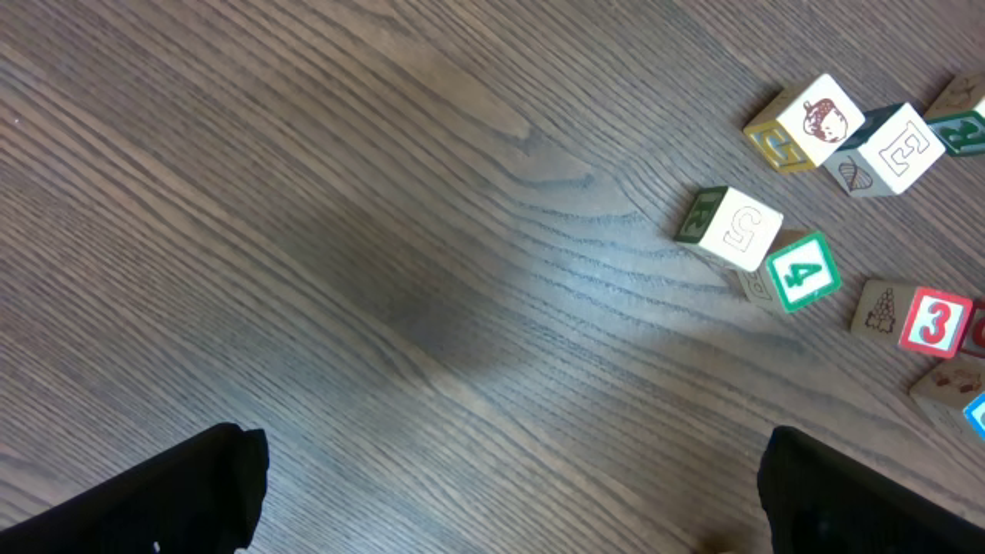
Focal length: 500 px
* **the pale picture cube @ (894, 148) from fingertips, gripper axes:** Right: 18.3 cm; up: 2.6 cm; forward: 15.8 cm.
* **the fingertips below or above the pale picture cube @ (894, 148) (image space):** Below.
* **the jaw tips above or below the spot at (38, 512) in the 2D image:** Above.
